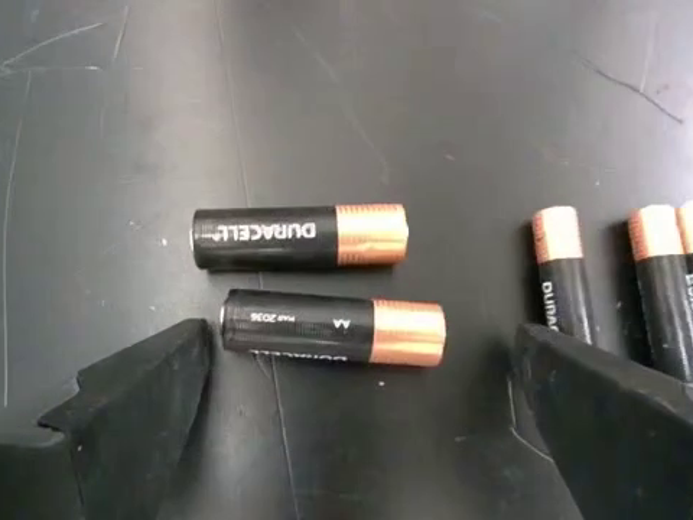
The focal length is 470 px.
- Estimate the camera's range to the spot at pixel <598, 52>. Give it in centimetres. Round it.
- It's roughly 15 cm from the lens.
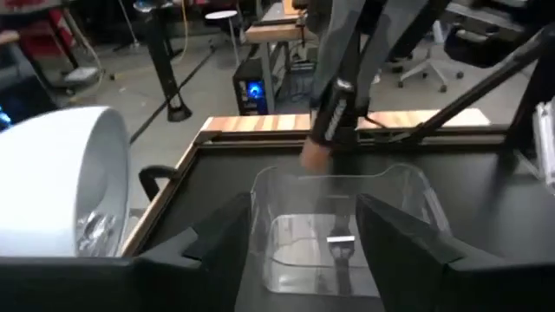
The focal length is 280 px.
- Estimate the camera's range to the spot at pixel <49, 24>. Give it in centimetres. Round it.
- It's roughly 430 cm from the lens.
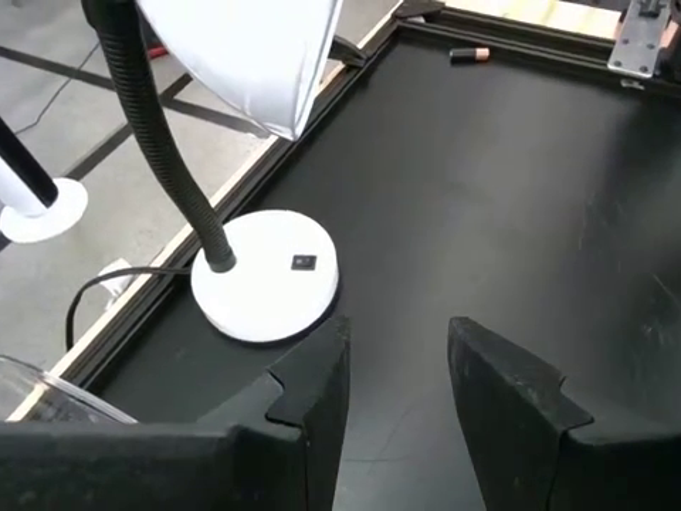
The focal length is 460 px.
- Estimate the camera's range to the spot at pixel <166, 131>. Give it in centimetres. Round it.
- It's roughly 30 cm from the lens.
